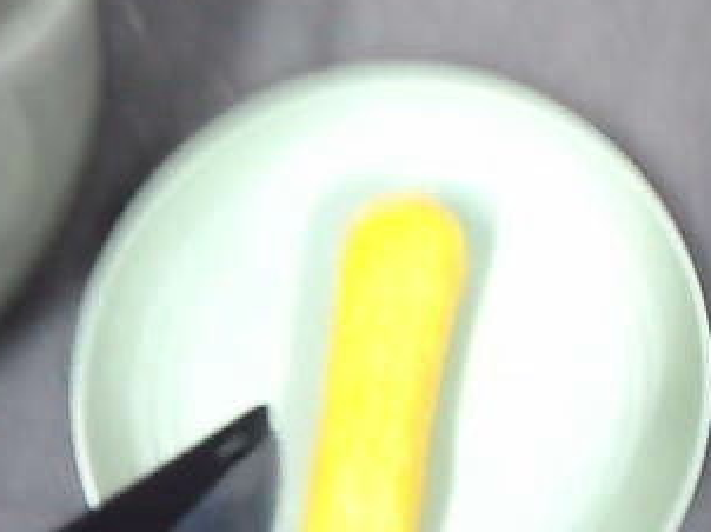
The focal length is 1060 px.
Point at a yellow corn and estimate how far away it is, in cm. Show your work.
Location: (406, 243)
Endpoints: (321, 413), (430, 433)
Size in the image = sqrt((430 - 321)^2 + (433 - 413)^2) = 111 px
Actual size ≈ 3.3 cm
Depth = focal length * actual size / size in the image = 1060 * 3.3 / 111 = 31.5 cm
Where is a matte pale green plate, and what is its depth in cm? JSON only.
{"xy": [573, 420], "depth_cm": 35.0}
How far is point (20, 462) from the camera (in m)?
0.35
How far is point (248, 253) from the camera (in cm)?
36.4
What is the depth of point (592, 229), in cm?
36.6
